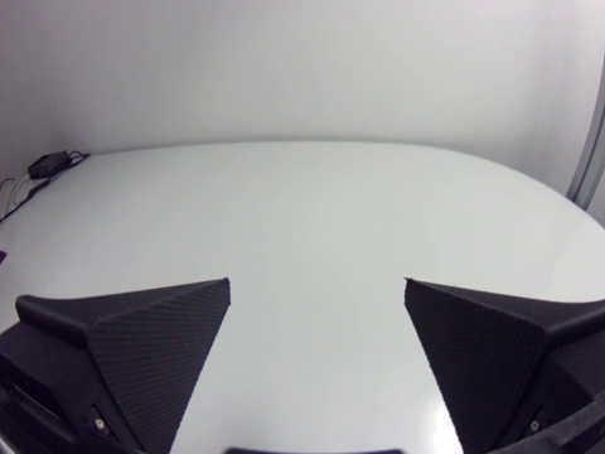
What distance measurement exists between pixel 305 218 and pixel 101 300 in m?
0.412

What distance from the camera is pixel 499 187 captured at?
49.5 cm

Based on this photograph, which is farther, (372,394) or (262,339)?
(262,339)

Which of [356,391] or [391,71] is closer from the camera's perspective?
[356,391]

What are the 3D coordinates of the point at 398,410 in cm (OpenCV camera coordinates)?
(8.9, 17.9, 22.5)

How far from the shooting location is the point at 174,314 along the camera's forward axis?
0.072 meters

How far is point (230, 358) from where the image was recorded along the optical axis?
286 millimetres

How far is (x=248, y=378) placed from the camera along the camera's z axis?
0.268 meters

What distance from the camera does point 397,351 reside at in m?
0.276

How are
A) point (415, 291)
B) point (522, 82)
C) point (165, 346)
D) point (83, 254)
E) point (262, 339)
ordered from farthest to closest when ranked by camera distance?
point (522, 82), point (83, 254), point (262, 339), point (415, 291), point (165, 346)

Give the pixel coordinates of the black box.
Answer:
(52, 163)

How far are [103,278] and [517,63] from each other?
982 mm

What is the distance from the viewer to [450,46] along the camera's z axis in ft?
1.619

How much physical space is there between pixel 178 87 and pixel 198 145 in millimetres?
179

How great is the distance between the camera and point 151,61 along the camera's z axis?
61.2cm

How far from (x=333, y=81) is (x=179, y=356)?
0.663m

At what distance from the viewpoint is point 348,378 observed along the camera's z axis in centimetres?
26.0

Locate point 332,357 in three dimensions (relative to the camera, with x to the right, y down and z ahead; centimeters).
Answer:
(2.9, 13.8, 28.1)
